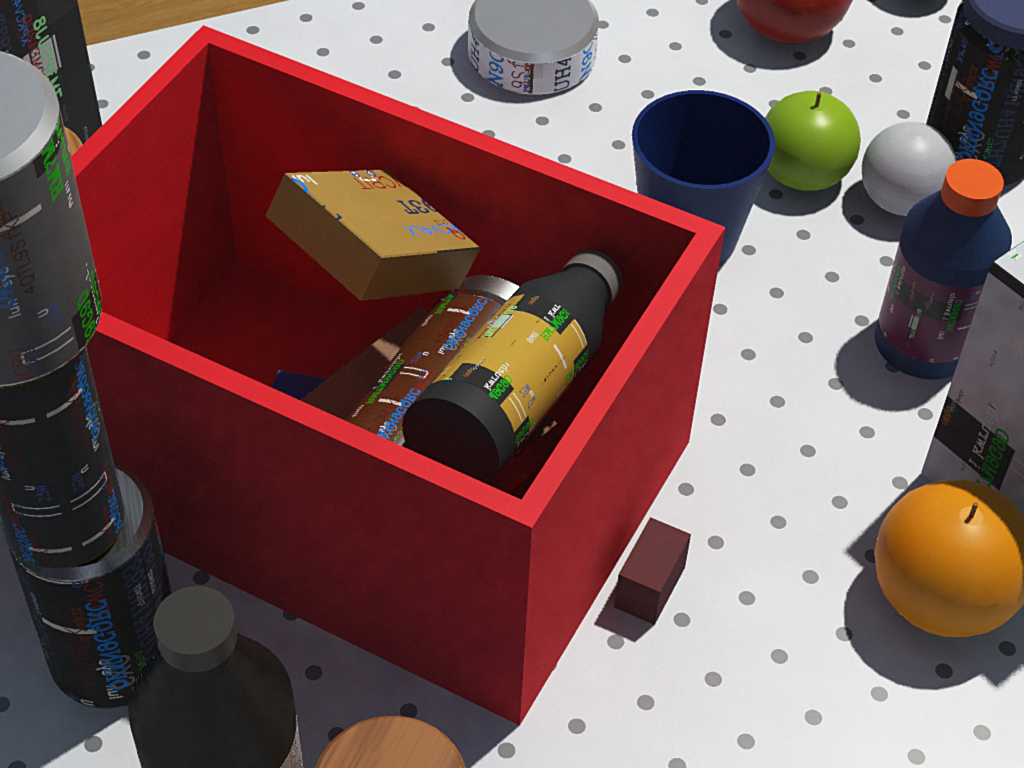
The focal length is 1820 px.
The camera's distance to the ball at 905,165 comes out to 1.079 m.
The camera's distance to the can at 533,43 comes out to 1.161 m.
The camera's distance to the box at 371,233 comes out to 0.863 m.
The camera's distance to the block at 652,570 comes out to 0.914 m.
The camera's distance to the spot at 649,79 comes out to 1.194 m.
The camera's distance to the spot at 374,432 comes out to 0.846 m.
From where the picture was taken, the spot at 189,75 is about 0.944 m away.
